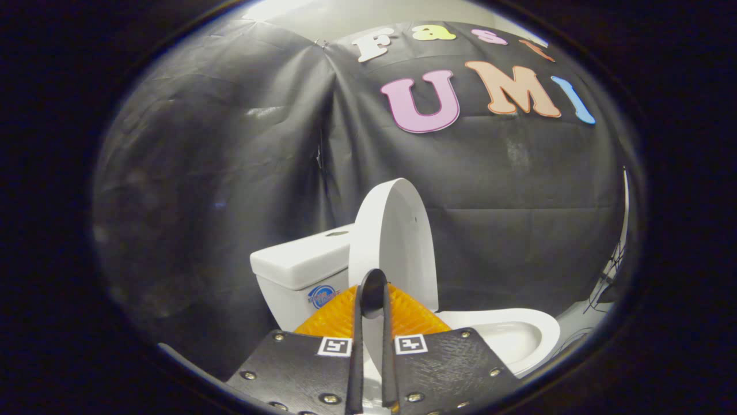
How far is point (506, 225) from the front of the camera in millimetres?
530

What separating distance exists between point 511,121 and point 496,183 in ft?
0.948

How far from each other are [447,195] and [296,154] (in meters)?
0.558

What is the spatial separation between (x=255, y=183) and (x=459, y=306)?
0.900m

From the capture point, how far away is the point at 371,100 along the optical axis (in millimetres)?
729

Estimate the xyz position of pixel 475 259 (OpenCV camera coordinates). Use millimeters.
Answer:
(365, 182, 594)

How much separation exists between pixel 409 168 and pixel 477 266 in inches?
19.37

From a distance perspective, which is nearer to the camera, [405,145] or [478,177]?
[478,177]

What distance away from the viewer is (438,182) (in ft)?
2.127

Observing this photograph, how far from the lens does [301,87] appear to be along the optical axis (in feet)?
1.911

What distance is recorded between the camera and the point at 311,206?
65.2 cm

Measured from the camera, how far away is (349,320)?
0.091 metres

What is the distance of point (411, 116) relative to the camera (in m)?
0.664

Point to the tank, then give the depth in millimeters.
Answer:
(299, 265), 192 millimeters

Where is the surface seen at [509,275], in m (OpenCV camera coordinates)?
(0.495, 0.251, 0.524)

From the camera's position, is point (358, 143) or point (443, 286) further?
point (358, 143)

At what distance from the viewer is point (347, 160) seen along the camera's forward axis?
2.359ft

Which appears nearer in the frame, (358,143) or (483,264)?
(483,264)
